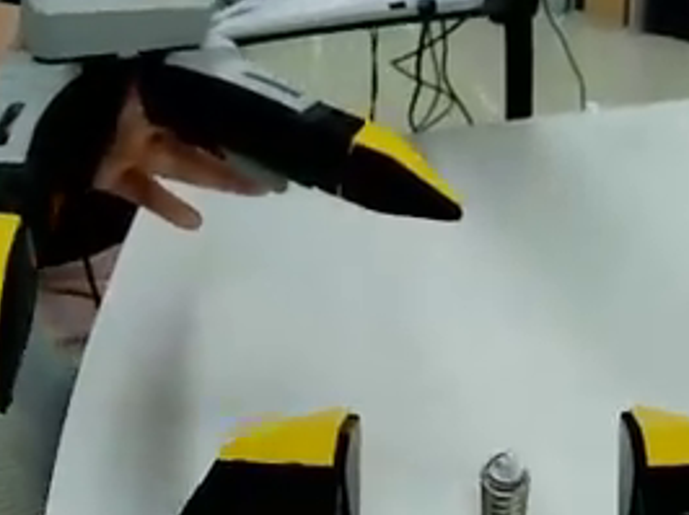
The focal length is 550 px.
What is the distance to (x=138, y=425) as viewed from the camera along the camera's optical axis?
26.7 cm

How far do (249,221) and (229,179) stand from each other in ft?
0.662

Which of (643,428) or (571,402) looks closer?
(643,428)

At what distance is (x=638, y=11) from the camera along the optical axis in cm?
413.1

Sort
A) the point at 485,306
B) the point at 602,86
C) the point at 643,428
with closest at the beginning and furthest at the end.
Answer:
the point at 643,428 → the point at 485,306 → the point at 602,86

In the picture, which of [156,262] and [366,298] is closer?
[366,298]

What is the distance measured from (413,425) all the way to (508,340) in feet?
0.252

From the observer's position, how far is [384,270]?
14.16 inches

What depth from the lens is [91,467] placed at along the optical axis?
0.802ft

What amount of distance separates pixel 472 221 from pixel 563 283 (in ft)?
0.325

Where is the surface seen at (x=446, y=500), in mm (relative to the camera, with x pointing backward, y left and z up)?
(-211, -37, -102)

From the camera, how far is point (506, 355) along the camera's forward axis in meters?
0.276

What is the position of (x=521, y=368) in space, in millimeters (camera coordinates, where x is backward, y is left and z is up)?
(-267, -88, -59)

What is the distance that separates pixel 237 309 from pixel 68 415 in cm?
12.8

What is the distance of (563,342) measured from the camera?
276 millimetres

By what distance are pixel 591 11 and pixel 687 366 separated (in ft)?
17.827

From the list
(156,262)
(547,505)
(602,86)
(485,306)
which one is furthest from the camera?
(602,86)

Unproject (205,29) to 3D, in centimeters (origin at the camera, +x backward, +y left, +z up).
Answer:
(-19.9, 5.8, 8.6)

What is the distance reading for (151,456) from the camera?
0.249m

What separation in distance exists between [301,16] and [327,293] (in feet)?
0.803

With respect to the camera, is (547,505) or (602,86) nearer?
(547,505)

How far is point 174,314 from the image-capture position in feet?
1.138

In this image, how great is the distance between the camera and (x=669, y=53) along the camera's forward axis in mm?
3707
